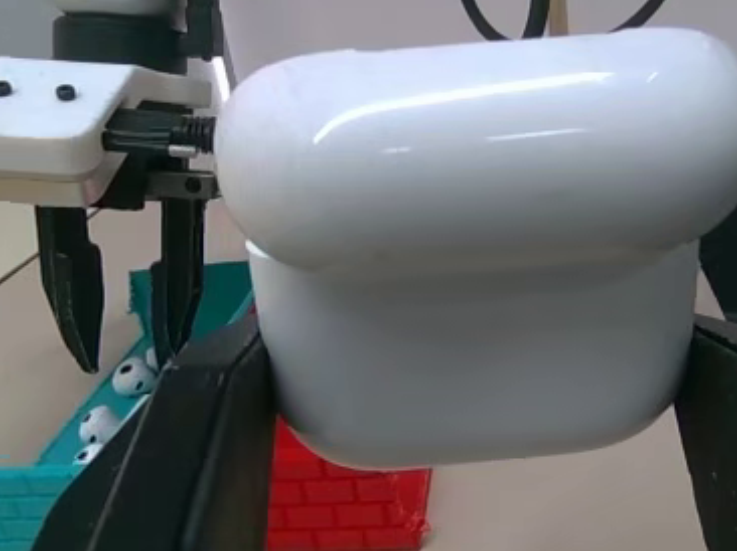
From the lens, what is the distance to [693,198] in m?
0.067

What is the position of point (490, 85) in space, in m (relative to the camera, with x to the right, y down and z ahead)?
(0.010, -0.016, 0.067)

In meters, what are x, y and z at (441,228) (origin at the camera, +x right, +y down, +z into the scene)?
(0.006, -0.004, 0.069)

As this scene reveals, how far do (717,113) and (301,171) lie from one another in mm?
35

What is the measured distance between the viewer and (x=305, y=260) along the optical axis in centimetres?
7.2

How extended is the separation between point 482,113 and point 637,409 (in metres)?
0.041

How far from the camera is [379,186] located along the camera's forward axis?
0.222 feet

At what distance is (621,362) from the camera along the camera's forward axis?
8.5 cm

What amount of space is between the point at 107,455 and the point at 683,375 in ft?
0.204

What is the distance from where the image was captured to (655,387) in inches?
3.38

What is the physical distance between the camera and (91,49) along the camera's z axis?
260mm

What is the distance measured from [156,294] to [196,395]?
22.3cm

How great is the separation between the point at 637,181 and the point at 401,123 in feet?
0.067

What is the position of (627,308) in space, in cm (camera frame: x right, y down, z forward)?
(2.7, 0.3, 8.2)

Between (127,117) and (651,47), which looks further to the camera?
(127,117)

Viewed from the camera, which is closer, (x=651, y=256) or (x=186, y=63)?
(x=651, y=256)

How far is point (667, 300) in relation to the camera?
82 millimetres

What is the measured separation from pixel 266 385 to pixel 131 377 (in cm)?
21.5

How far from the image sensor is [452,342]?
0.084 m

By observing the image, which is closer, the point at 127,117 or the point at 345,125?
the point at 345,125

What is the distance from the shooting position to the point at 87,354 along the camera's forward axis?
11.34 inches
